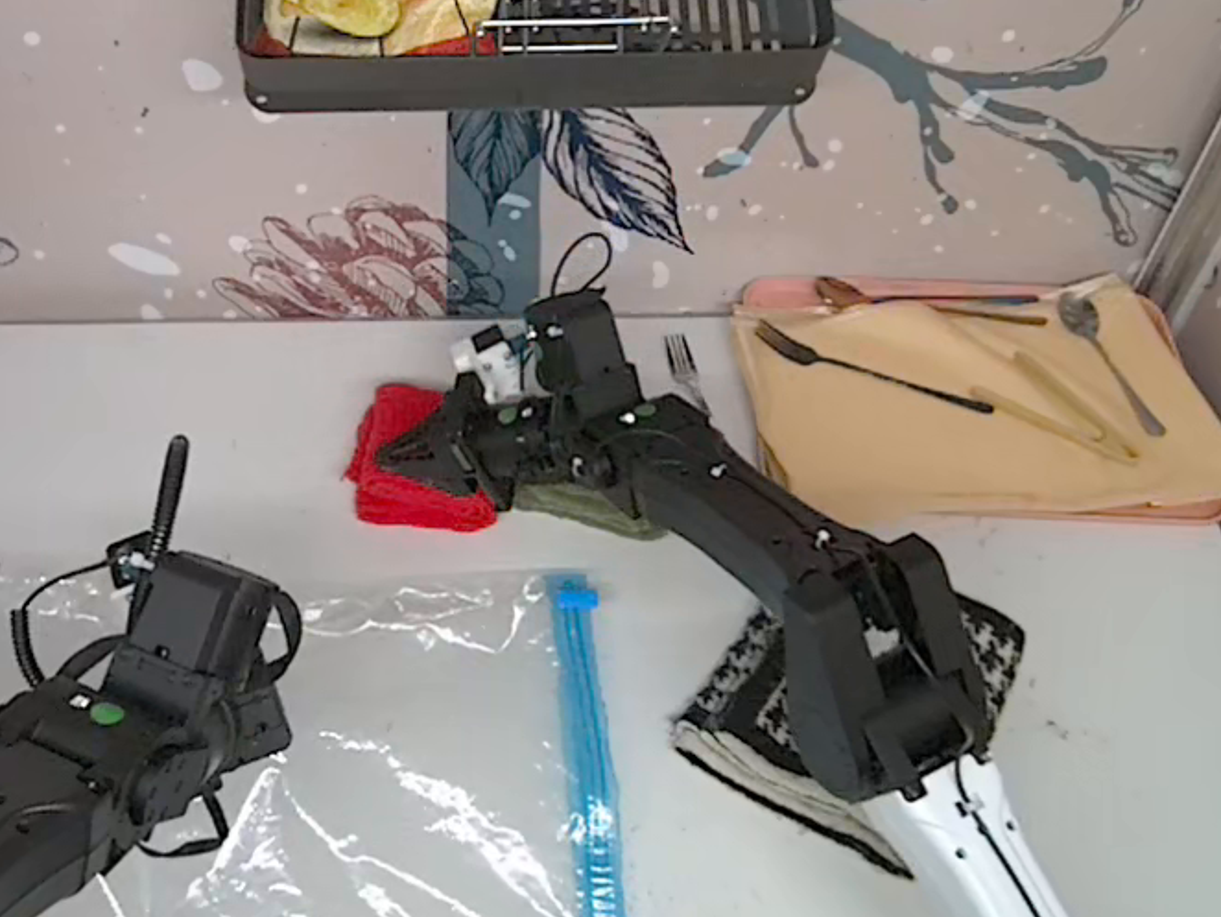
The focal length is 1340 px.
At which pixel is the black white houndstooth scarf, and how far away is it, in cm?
(742, 718), 92.9 cm
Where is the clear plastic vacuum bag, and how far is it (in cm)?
(436, 803), 87.7 cm
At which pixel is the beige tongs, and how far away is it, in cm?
(1103, 432), 114.5 cm
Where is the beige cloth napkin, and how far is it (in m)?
(1068, 395), 1.170 m
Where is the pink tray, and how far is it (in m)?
(812, 290), 1.253 m
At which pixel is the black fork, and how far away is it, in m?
(788, 344), 1.222 m
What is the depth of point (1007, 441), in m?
1.139
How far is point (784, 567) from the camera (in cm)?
76.4
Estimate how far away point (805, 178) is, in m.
1.197
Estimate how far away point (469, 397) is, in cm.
100.4
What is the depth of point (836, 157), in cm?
118.5
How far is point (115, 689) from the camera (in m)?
0.667
